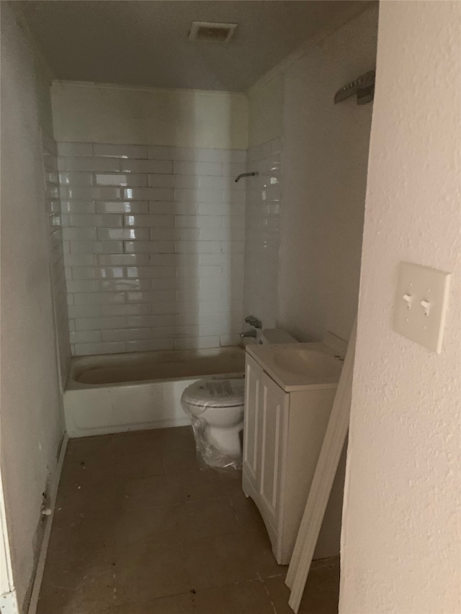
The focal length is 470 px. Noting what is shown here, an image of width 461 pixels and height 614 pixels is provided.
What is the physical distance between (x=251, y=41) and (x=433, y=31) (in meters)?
1.83

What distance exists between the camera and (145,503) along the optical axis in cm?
221

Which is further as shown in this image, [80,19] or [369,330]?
[80,19]

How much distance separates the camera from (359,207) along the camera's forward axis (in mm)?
1919

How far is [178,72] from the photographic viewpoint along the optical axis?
279 cm

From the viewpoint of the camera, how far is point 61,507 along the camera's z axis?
7.18ft

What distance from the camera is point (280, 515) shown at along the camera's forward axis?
1807 millimetres

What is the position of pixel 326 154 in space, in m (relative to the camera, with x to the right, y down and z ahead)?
(0.44, -0.70, 2.17)

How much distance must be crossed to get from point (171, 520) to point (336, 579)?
741 mm

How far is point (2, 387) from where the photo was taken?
54.7 inches

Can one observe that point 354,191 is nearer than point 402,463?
No

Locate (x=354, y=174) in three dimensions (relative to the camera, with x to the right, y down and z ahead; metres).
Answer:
(0.51, -0.54, 1.93)

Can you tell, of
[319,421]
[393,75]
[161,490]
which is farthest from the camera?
[161,490]

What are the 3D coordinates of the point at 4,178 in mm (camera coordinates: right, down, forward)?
(-737, -421, 1539)

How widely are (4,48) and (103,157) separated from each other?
5.01 ft

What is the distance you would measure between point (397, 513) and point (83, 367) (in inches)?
110

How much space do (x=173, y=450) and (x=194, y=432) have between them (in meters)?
0.23

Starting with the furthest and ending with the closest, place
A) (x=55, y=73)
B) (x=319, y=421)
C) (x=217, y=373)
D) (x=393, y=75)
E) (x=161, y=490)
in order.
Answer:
(x=217, y=373) > (x=55, y=73) > (x=161, y=490) > (x=319, y=421) > (x=393, y=75)

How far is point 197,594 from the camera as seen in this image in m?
1.71

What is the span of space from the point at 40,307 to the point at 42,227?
42 cm

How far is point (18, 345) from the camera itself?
1.62 metres

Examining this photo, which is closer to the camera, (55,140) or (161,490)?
(161,490)

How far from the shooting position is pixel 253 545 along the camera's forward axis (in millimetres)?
1952
